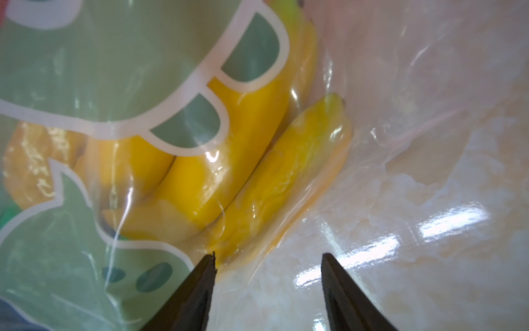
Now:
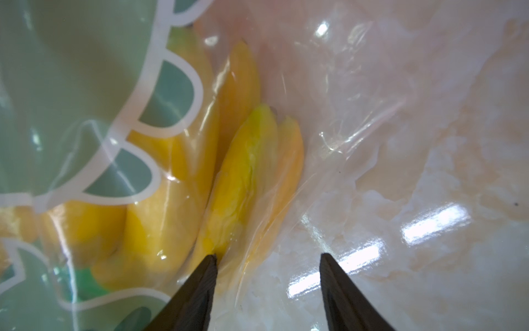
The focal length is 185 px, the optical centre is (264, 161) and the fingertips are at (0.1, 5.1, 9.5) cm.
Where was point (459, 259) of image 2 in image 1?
[496, 246]
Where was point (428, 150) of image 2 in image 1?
[470, 131]
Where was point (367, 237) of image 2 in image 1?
[395, 221]
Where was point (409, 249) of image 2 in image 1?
[439, 235]
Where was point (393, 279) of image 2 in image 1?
[420, 265]
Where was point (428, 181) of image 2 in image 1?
[467, 165]
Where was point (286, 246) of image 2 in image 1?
[308, 229]
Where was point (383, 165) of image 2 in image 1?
[417, 148]
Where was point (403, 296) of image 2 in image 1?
[430, 282]
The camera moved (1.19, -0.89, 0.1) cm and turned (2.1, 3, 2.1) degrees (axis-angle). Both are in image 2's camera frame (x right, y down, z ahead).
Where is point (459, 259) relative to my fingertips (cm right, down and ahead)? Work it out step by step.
Match in image 1: (496, 246)
Lens distortion: small
Corrected for the turn = (496, 246) rotated by (-2.1, -3, -2.1) degrees = (479, 241)
Shift in x = 479 - 459 = 20 px
Pixels from centre = 479 - 264 = 215 px
Depth = (focal length * move right - pixels from centre * move ahead) / shift = (185 * 1.19 - 215 * 0.1) / 20 = (220.15 - 21.5) / 20 = 198.65 / 20 = 9.9 cm
Right of the camera: about 10.4 cm
Down from the camera: about 4.9 cm
Offset = (right, down, depth) - fingertips = (10.4, 4.9, 9.9) - (0.1, 5.1, 9.5) = (10.3, -0.2, 0.4) cm
Between the fingers? no
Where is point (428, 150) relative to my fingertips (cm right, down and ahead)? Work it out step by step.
Match in image 1: (470, 131)
Lens distortion: small
Corrected for the turn = (470, 131) rotated by (-2.1, -3, -2.1) degrees = (447, 132)
Shift in x = 447 - 428 = 19 px
Pixels from centre = 447 - 264 = 183 px
Depth = (focal length * move right - pixels from centre * move ahead) / shift = (185 * 1.19 - 183 * 0.1) / 19 = (220.15 - 18.3) / 19 = 201.85 / 19 = 10.6 cm
Right of the camera = (x - centre x) * depth / focal length = (428 - 264) * 10.6 / 185 = 9.4 cm
Down from the camera = (y - centre y) * depth / focal length = (150 - 161) * 10.6 / 185 = -0.6 cm
Offset = (right, down, depth) - fingertips = (9.4, -0.6, 10.6) - (0.1, 5.1, 9.5) = (9.3, -5.7, 1.1) cm
Between the fingers? no
